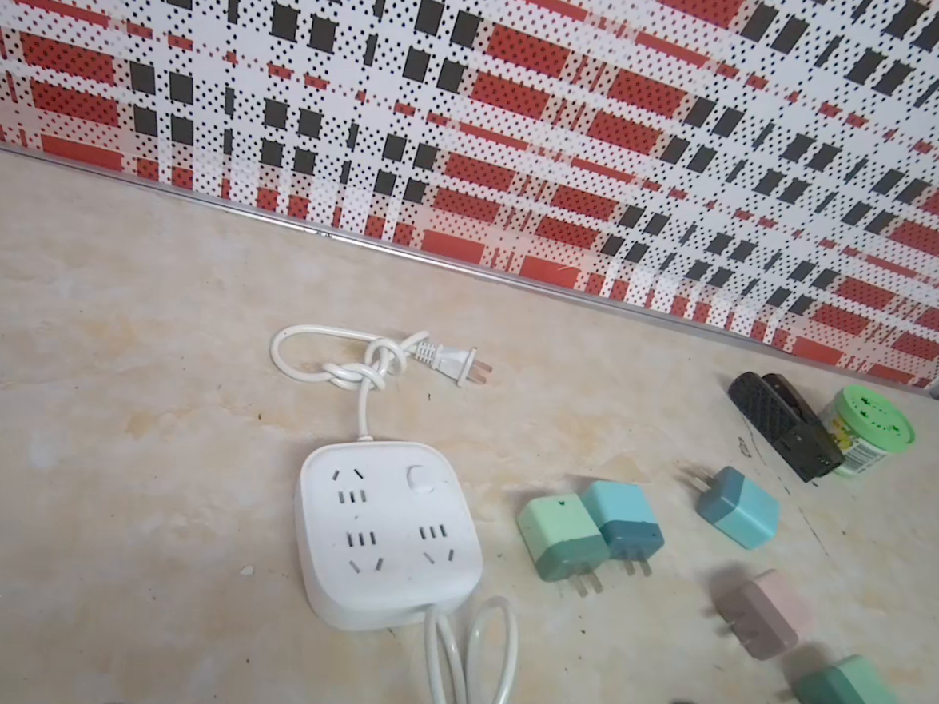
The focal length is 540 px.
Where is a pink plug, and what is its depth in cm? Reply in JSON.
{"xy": [764, 610], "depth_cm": 34.2}
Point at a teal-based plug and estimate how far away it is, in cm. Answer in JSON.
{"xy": [620, 511], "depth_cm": 35.9}
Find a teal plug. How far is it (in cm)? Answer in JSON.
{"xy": [738, 504], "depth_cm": 39.4}
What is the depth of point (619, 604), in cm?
34.7
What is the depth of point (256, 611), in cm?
28.1
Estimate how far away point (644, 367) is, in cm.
51.9
